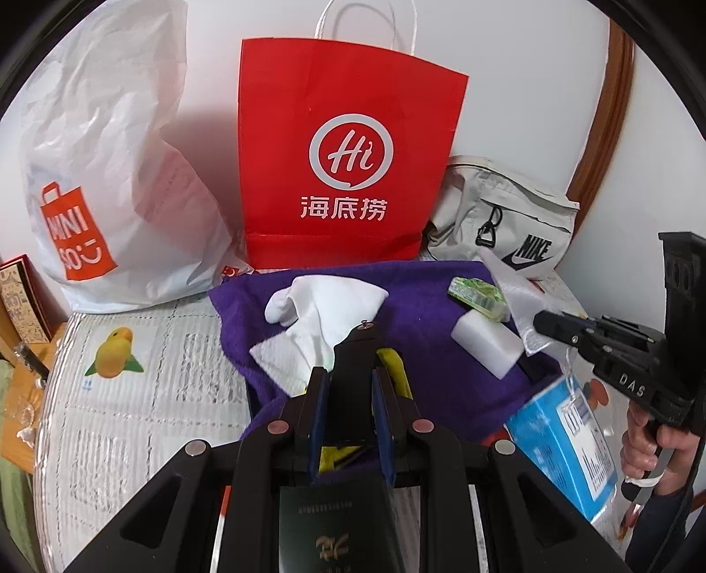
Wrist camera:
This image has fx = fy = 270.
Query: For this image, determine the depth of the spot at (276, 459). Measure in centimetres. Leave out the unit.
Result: 6.8
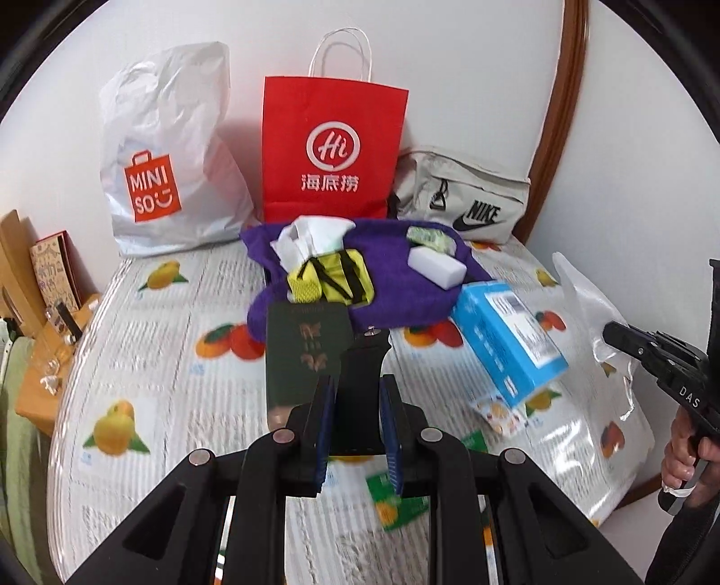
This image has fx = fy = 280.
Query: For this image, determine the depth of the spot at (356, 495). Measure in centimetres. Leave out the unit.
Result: 19.6
